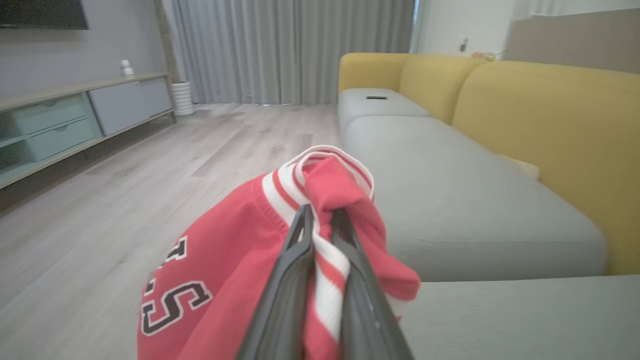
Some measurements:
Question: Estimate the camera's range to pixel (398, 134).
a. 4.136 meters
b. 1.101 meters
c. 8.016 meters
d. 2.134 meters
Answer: b

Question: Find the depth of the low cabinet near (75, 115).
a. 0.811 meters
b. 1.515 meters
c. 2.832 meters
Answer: b

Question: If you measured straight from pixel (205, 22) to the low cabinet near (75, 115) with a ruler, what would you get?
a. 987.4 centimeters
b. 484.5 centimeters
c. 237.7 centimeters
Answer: c

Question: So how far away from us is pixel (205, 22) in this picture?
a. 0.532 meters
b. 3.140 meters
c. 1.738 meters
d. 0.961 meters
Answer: b

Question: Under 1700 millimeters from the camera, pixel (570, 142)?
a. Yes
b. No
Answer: a

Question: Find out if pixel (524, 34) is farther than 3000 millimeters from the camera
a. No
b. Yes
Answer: a

